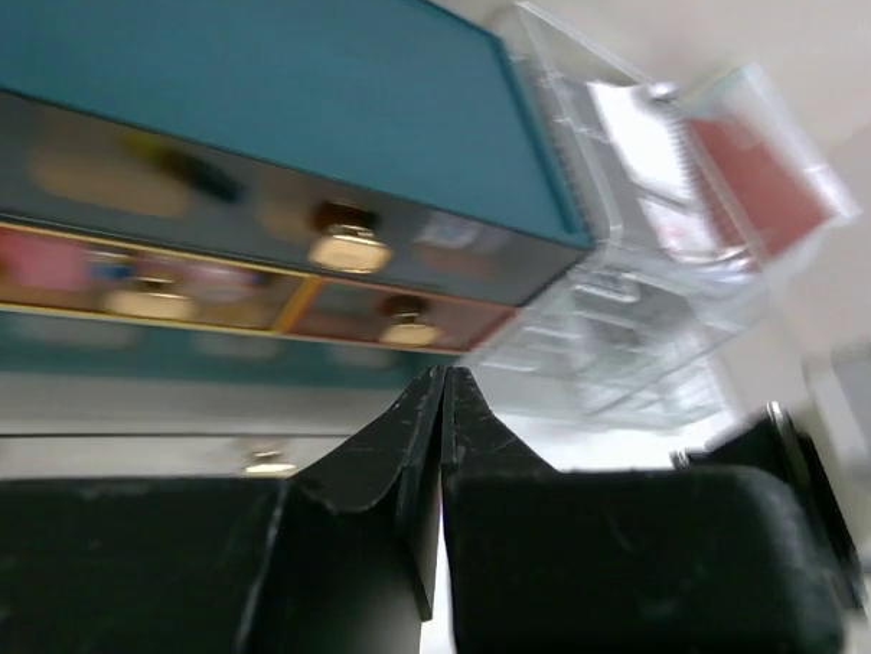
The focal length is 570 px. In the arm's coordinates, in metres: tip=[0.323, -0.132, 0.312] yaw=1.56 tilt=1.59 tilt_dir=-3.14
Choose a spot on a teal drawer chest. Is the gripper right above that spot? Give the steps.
Teal drawer chest: at (274, 91)
Going straight down, the gripper lands at: (336, 477)
Offset right in the picture ≈ -0.066 m
Offset up in the picture ≈ 0.187 m
Picture right, in the arm's axes = (cos(yaw), sin(yaw)) = (cos(1.56), sin(1.56)) = (0.011, 1.000)
Picture up, in the arm's axes = (-sin(yaw), cos(yaw)) = (-1.000, 0.011)
Move = offset right × picture right + offset up × picture up = -0.066 × (0.011, 1.000) + 0.187 × (-1.000, 0.011) = (-0.188, -0.064) m
Target = tip + move = (0.323, -0.132) + (-0.188, -0.064) = (0.135, -0.196) m
Length of the move = √((-0.188)² + (-0.064)²) = 0.199 m
Lined up (within 0.02 m)? 0.199 ≥ 0.02, so no
